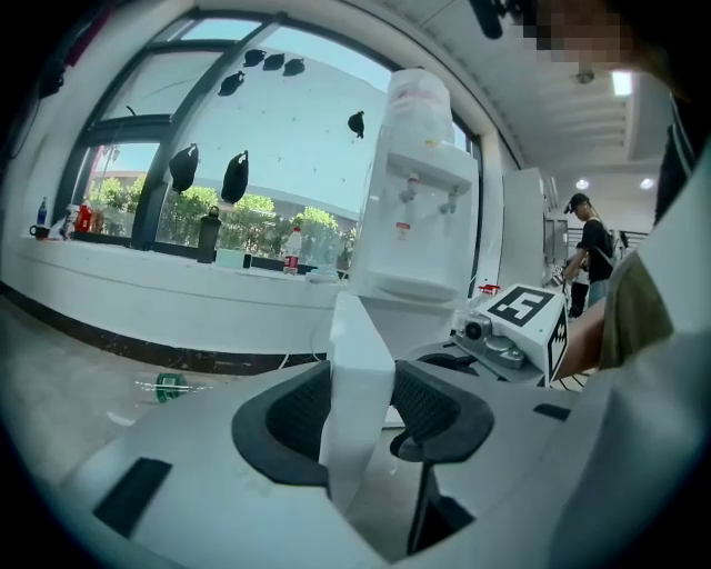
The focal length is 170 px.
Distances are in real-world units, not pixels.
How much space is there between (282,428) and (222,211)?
995 mm

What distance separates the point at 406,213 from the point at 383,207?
58 mm

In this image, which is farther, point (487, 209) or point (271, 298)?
point (487, 209)

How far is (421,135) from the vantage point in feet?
1.109

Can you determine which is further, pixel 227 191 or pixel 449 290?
pixel 227 191

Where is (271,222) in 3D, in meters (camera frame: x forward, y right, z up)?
(0.801, -0.454, 0.318)

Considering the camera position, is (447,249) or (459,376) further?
(447,249)

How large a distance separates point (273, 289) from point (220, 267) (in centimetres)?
23.4

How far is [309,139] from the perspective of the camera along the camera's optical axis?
0.800m

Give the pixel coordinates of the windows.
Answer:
(279,135)

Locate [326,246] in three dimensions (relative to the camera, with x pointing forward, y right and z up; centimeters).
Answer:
(96.3, -18.6, 21.7)

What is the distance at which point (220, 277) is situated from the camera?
45.4 cm

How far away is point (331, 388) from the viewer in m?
0.091

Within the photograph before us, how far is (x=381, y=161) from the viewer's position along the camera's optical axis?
34.0 centimetres

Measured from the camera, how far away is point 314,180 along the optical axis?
2.835 ft

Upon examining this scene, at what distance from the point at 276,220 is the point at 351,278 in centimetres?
69.3

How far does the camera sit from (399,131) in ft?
1.093

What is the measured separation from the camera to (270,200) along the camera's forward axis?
780 millimetres
